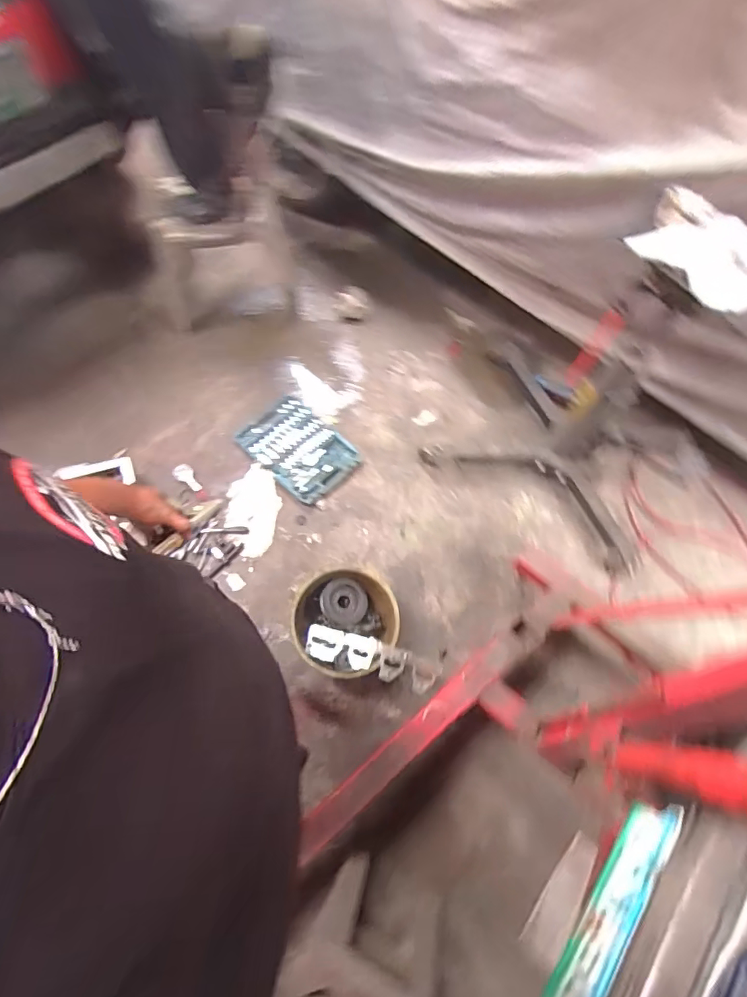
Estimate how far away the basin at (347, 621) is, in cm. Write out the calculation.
Edges: (345, 568), (345, 680)
Real size ≈ 34.3 cm
Size in pixels = 680 - 568 = 112 px
Focal length ≈ 500 px
Depth = focal length · real size / size in pixels = 500 · 34.3 / 112 = 153.1 cm
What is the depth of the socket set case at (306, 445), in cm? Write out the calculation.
Edges: (262, 416), (338, 487)
Real size ≈ 37.3 cm
Size in pixels = √((338 - 262)² + (487 - 416)²) = 104 px
Depth = focal length · real size / size in pixels = 500 · 37.3 / 104 = 179.3 cm
